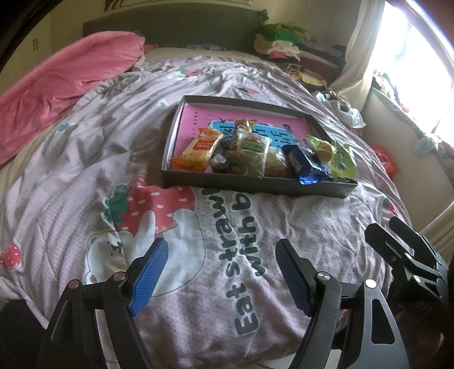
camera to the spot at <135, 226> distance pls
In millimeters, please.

Seen from the camera, the spot at <135, 226> lies at a depth of 166 millimeters.

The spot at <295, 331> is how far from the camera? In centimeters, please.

Seen from the camera, the spot at <295, 331> lies at a depth of 12.7 centimeters.

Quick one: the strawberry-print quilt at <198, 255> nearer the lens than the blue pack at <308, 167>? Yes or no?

yes

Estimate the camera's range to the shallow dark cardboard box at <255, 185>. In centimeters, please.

From the lens, the shallow dark cardboard box at <255, 185> is about 21.2 centimeters away.

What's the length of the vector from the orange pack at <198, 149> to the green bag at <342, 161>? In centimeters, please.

Measured in 3D, the distance from the orange pack at <198, 149> to the green bag at <342, 161> is 21.0 centimeters.

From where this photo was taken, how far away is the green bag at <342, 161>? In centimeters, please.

The distance from the camera to the green bag at <342, 161> is 21.5 centimeters.

